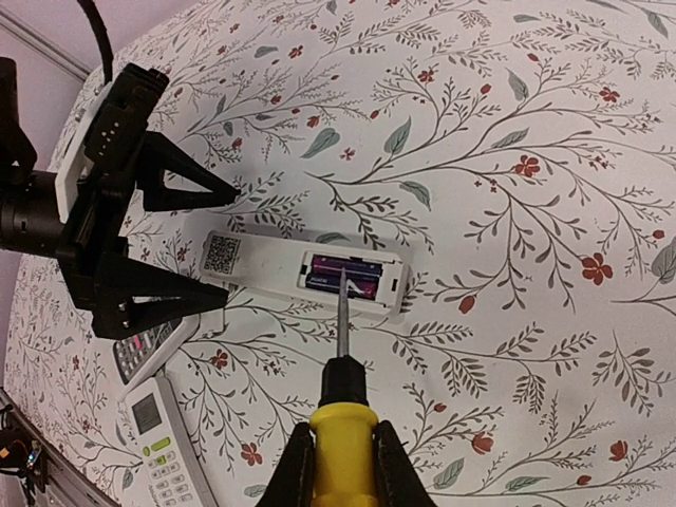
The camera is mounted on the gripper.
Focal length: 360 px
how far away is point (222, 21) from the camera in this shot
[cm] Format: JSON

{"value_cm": 40.4}

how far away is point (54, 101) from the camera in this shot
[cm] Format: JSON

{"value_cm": 59.7}

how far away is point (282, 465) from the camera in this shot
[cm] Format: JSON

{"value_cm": 6.8}

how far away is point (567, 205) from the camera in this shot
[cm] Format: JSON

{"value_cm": 18.3}

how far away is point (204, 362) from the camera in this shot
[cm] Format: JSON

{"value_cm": 25.6}

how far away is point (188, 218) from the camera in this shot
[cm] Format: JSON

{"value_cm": 30.7}

